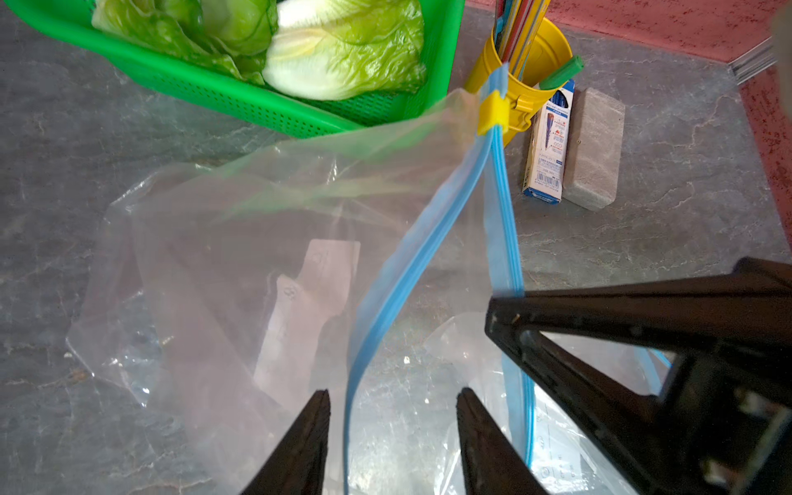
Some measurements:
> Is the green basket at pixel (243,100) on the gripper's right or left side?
Going by the photo, left.
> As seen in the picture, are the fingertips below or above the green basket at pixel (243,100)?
In the picture, the fingertips are below the green basket at pixel (243,100).
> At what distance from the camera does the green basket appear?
About 0.230 metres from the camera.
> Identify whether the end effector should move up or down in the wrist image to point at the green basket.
Up, in the image.
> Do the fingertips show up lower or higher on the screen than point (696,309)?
The fingertips are lower in the photo.
